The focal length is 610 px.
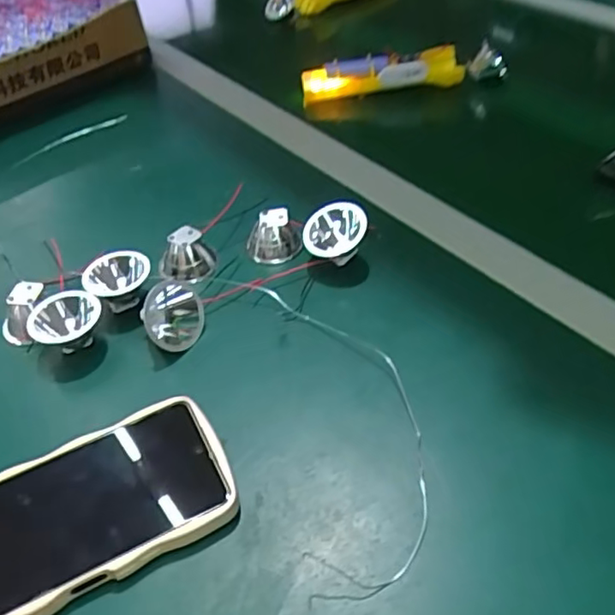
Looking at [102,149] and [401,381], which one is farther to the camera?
[102,149]

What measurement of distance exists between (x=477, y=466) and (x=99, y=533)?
19.2cm

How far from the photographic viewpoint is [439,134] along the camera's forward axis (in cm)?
64.5

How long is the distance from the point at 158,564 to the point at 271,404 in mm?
107

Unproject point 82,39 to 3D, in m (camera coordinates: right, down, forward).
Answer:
(-0.229, -0.273, 0.626)

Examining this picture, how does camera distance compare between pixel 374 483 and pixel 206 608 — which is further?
pixel 374 483

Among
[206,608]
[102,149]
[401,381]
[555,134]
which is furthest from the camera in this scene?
[555,134]

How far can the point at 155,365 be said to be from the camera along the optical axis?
1.270 ft

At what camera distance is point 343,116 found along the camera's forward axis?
0.623m

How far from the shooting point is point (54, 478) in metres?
0.322

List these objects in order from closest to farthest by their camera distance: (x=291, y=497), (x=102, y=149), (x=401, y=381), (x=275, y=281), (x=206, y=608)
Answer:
(x=206, y=608), (x=291, y=497), (x=401, y=381), (x=275, y=281), (x=102, y=149)

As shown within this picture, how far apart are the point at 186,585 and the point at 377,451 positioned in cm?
11.7

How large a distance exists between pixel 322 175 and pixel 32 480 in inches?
12.61

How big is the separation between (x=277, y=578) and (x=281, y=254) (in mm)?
234

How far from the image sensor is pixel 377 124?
2.084ft

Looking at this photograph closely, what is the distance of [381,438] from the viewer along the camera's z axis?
1.107 ft

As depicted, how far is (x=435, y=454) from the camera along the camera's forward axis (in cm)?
32.6

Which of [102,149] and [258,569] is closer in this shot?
[258,569]

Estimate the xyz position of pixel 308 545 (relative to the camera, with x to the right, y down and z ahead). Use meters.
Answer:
(0.001, 0.115, 0.297)

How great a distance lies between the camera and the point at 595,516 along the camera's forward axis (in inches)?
11.91

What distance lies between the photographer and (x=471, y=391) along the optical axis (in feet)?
1.157

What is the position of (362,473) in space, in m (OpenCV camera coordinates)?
(0.029, 0.088, 0.325)

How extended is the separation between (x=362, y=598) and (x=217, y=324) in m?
0.197
